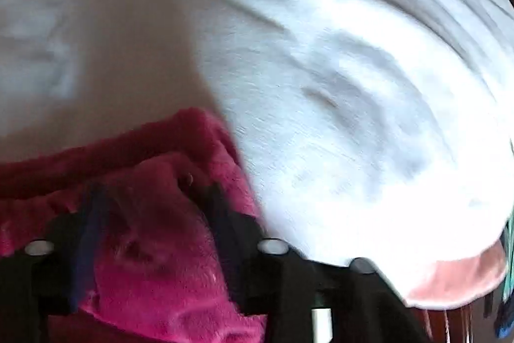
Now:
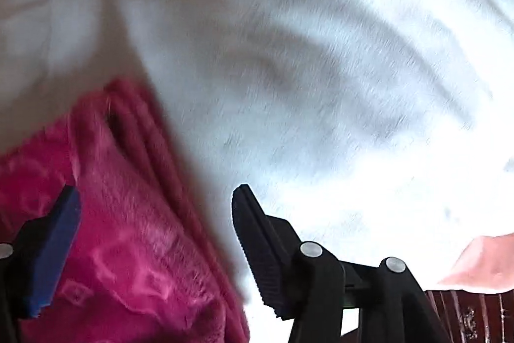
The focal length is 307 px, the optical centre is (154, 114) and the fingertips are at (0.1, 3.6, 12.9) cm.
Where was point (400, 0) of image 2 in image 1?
[424, 64]
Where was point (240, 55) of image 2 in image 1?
[308, 93]
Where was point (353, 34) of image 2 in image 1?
[393, 89]
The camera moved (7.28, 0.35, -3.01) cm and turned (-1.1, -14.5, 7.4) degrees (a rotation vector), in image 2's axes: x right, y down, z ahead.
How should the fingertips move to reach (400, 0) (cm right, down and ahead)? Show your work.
Same point in image 1: (424, 64)
Lens distortion: too large to triangulate
Depth: about 13.4 cm
Right of the camera: about 15.3 cm
Down from the camera: about -7.1 cm
Offset = (right, down, depth) - fingertips = (15.3, -7.1, 13.4) - (0.1, 3.6, 12.9) = (15.2, -10.7, 0.5) cm
If I closed now, would that point be between the fingertips? no
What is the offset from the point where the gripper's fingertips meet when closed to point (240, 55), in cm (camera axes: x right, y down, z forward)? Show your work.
Same point in image 1: (308, 93)
Lens distortion: too large to triangulate
Depth: about 15.4 cm
Right of the camera: about 4.5 cm
Down from the camera: about -3.1 cm
Offset = (right, down, depth) - fingertips = (4.5, -3.1, 15.4) - (0.1, 3.6, 12.9) = (4.4, -6.7, 2.5) cm
If I closed now, would that point be between the fingertips? no
